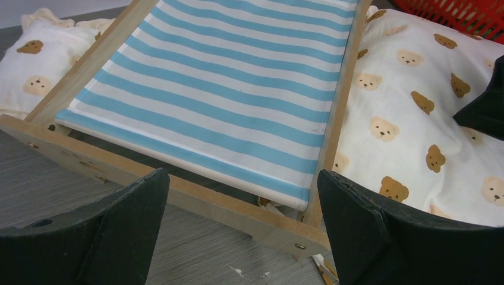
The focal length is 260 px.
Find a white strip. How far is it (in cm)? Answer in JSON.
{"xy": [271, 195], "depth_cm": 29.6}
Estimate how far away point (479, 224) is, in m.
0.32
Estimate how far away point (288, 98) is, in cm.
37.1
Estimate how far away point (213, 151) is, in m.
0.33
